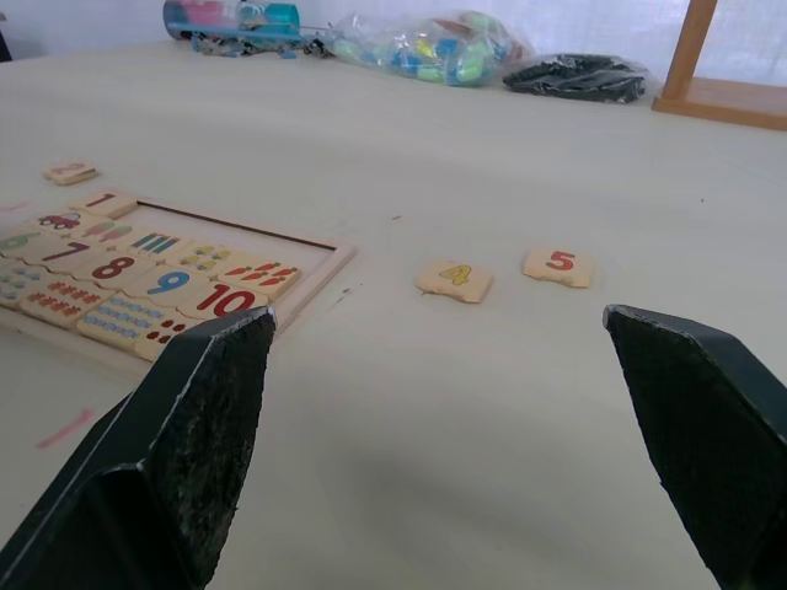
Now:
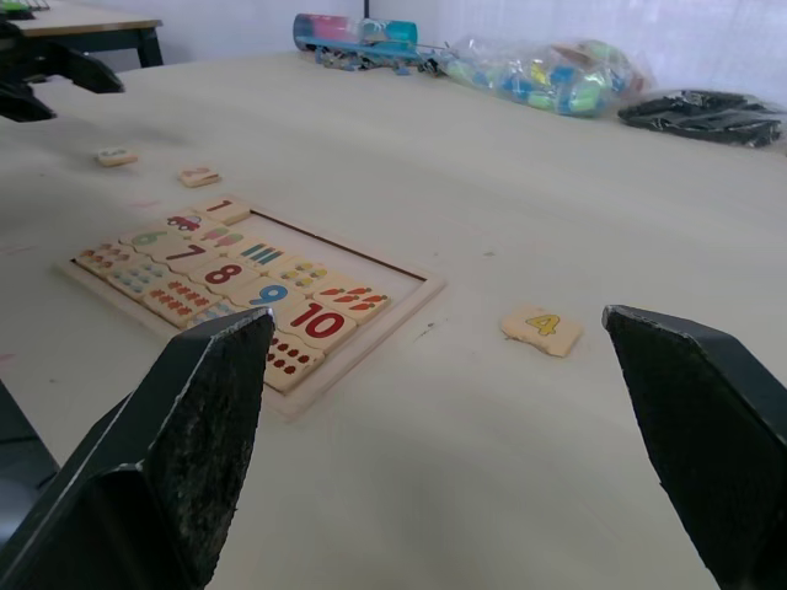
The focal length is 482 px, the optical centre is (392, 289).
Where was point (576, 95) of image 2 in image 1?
[462, 65]
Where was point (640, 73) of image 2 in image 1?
[518, 41]
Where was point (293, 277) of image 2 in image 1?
[193, 261]
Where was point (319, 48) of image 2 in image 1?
[195, 35]
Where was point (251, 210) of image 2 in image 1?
[138, 201]
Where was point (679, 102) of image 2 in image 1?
[556, 66]
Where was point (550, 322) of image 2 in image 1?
[462, 272]
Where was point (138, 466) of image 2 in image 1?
on the gripper
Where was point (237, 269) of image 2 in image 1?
[129, 261]
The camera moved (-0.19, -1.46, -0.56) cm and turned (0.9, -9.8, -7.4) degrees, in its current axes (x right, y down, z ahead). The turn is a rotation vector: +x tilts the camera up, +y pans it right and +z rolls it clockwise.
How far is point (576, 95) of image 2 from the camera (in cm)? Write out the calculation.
Same point in image 1: (462, 65)
Lens distortion: small
Corrected for the turn = (462, 65) rotated by (-0.9, 9.8, 7.4) degrees = (578, 81)
Parallax in y = 81 - 95 = -14 px
Pixels from centre = 81 - 289 = -208 px
Depth = (focal length * move down - pixels from centre * move ahead) / parallax = (482 * (-1.46) - (-208) * (-0.56)) / (-14) = (-703.72 - 116.48) / (-14) = -820.2 / (-14) = 58.6 cm
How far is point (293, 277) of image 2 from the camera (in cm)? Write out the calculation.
Same point in image 1: (193, 261)
Lens distortion: small
Corrected for the turn = (193, 261) rotated by (-0.9, 9.8, 7.4) degrees = (288, 251)
Parallax in y = 251 - 277 = -26 px
Pixels from centre = 251 - 289 = -38 px
Depth = (focal length * move down - pixels from centre * move ahead) / parallax = (482 * (-1.46) - (-38) * (-0.56)) / (-26) = (-703.72 - 21.28) / (-26) = -725 / (-26) = 27.9 cm
